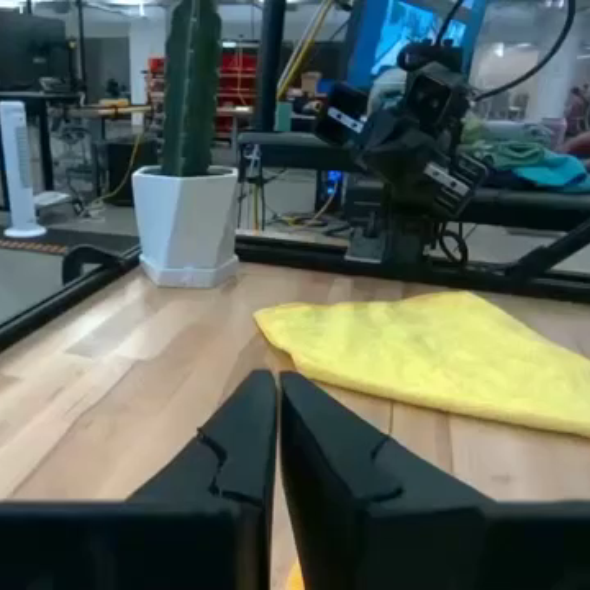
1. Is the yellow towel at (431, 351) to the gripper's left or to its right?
right
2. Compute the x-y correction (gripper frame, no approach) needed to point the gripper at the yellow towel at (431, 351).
7.1 inches to the right and 6.2 inches down
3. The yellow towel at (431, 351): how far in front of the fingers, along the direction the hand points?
13.9 inches
